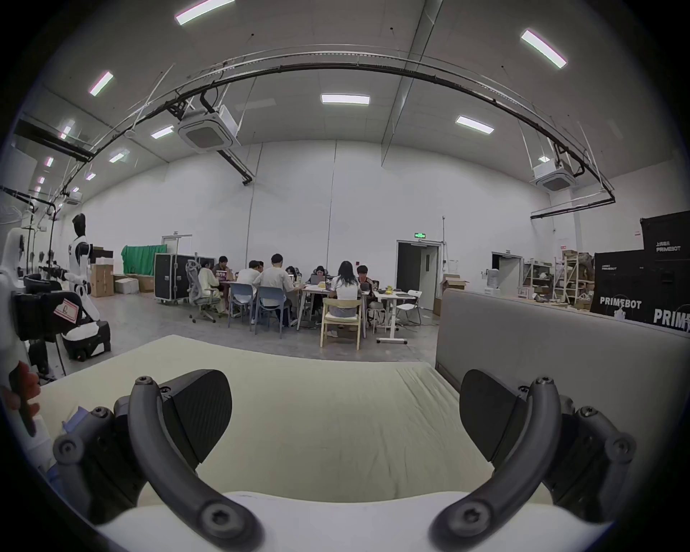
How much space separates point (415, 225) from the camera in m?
6.029

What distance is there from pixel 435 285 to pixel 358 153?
501.8 centimetres

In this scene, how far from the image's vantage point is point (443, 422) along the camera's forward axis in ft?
2.041

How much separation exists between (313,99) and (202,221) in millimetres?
5296

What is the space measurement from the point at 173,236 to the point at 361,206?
691.1 centimetres

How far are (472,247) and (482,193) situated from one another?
222.5 centimetres

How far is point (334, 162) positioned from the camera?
5.939 metres

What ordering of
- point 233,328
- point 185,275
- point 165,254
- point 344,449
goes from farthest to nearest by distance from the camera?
point 185,275
point 165,254
point 233,328
point 344,449

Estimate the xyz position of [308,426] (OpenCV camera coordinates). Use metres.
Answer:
(-0.135, 0.556, 0.620)

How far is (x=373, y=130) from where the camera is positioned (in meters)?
5.323

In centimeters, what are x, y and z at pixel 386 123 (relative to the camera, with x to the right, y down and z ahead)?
(122.8, -452.3, 490.6)

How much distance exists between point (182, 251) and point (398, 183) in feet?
25.713

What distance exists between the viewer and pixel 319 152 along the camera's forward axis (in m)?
5.924

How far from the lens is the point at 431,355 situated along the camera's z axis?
101.59 inches

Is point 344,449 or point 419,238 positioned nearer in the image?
point 344,449

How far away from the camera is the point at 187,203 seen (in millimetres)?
5836

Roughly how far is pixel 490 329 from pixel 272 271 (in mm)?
2981

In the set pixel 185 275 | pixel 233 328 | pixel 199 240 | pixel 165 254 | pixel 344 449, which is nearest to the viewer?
pixel 344 449

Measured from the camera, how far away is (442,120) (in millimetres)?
4285

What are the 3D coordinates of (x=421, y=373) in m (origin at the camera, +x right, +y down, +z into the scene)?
(0.457, 0.578, 1.075)

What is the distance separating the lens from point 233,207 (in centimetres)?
589.4

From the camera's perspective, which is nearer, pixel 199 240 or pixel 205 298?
pixel 205 298

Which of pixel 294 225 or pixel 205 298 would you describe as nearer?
pixel 205 298
